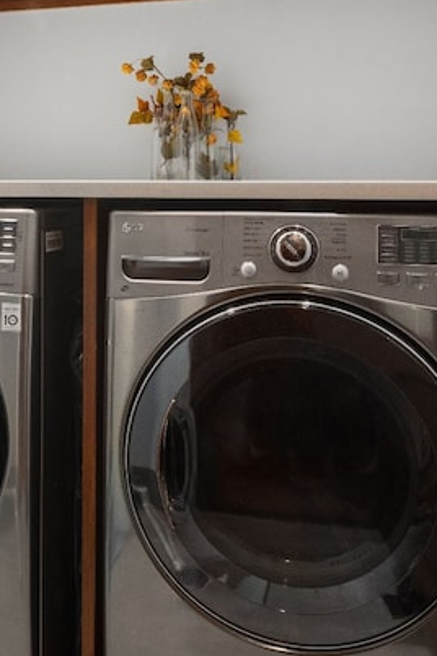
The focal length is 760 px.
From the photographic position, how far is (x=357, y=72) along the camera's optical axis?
2.12 metres

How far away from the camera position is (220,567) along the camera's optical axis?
4.83ft

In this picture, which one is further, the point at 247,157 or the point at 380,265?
the point at 247,157

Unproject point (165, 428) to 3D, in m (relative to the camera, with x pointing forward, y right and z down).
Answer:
(1.44, -0.10, 0.17)

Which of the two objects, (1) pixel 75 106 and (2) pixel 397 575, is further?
(1) pixel 75 106

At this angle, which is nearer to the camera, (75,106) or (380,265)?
(380,265)

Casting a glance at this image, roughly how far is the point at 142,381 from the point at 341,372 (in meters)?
0.36

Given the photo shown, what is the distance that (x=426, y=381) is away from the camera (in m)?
1.34

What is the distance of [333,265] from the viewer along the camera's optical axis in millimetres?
1360

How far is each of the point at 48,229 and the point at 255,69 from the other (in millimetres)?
969

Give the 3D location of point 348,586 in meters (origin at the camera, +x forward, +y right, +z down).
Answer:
(1.44, 0.21, 0.42)

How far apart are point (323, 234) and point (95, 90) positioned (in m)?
1.19

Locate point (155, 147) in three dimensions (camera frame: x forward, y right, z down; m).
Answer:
(2.02, -0.17, -0.49)

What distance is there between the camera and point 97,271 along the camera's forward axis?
4.88 feet

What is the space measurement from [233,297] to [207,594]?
53 centimetres

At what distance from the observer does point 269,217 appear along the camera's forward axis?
4.50 feet

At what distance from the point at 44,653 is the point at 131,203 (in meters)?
0.92

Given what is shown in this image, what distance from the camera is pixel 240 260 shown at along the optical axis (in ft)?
4.55

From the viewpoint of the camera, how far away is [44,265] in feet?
4.91

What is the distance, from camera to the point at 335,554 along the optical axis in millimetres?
1439

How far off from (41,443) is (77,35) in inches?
51.8
